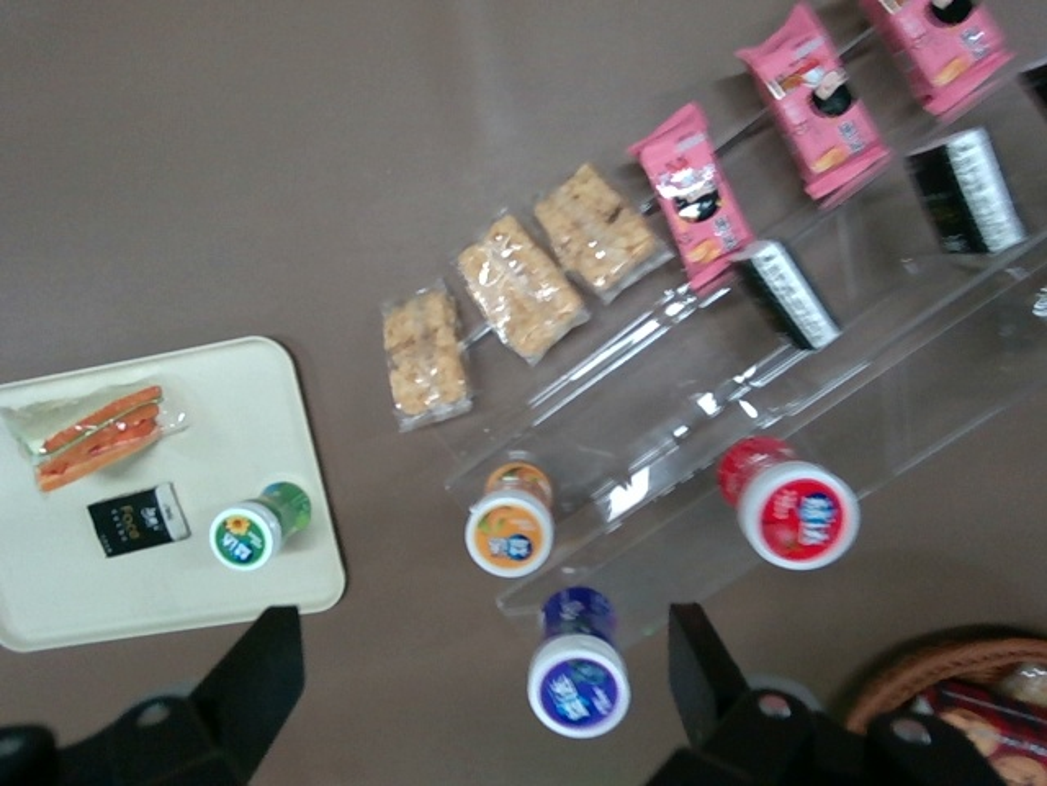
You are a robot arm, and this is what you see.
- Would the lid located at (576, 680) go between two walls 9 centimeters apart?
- Yes
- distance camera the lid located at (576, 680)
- Roughly 34.5 centimeters.
